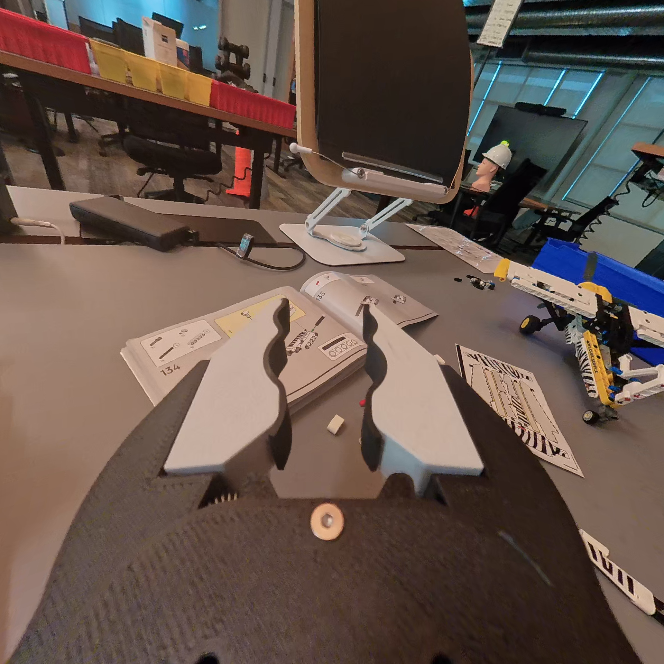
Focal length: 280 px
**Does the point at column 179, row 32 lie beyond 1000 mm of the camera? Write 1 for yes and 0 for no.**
1

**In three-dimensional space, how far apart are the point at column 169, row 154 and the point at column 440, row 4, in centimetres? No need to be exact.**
approx. 170 cm

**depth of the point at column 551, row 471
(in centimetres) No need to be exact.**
approx. 24 cm

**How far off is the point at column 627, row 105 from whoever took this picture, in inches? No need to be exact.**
approx. 188 in

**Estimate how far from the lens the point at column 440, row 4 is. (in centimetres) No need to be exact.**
approx. 40 cm

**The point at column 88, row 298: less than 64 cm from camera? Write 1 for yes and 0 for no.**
1

